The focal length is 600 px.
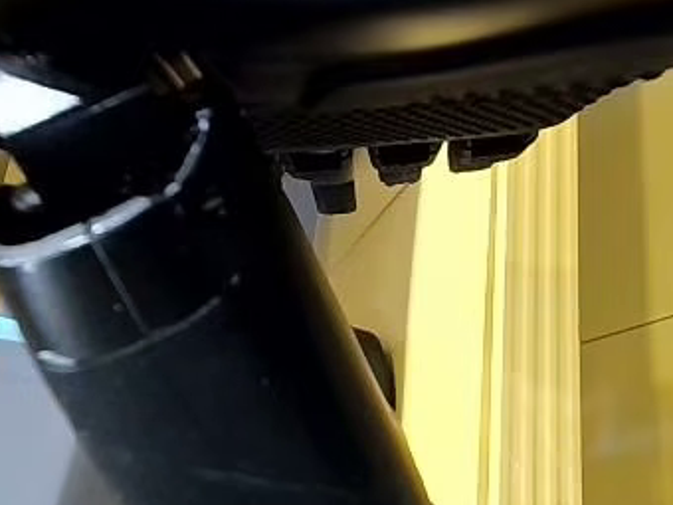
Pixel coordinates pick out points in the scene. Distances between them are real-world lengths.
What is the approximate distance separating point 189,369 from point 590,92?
5.5 cm

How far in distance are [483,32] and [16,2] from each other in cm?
4.1

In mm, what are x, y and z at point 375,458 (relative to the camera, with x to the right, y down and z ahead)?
(5, 25, 72)

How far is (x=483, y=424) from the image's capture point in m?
0.305

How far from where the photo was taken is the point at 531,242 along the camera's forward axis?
0.335m

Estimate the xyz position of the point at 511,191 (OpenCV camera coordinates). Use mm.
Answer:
(100, -35, 345)

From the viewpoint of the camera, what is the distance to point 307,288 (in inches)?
2.63

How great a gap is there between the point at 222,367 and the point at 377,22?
3.7 centimetres

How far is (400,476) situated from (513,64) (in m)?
0.050

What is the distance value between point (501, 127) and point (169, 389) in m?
0.053

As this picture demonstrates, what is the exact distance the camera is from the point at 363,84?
0.062m

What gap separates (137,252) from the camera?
2.28 inches

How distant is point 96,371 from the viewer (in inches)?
2.40

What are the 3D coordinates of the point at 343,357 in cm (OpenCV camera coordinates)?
(0.1, 1.2, 7.0)

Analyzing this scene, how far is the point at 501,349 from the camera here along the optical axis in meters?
0.313

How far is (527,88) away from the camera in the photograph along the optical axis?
2.66 inches

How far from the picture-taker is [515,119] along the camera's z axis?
77 millimetres
